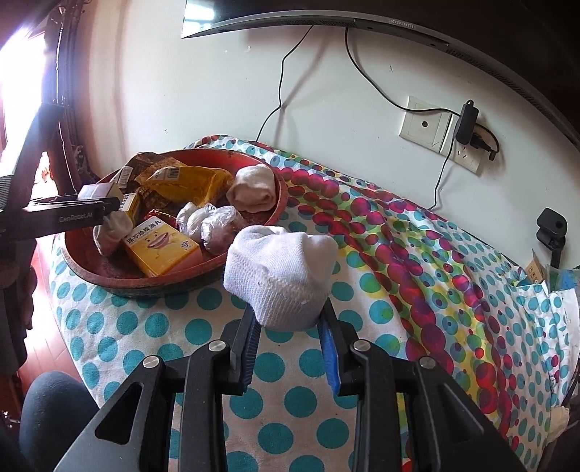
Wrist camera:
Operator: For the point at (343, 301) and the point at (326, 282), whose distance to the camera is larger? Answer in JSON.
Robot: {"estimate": "point at (343, 301)"}
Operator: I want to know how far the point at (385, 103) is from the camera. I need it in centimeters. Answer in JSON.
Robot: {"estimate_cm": 32.5}
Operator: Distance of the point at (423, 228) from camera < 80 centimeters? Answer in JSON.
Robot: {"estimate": true}
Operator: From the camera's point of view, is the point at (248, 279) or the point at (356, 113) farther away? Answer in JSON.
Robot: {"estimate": "point at (356, 113)"}
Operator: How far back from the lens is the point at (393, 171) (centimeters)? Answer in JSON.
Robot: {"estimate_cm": 39.4}
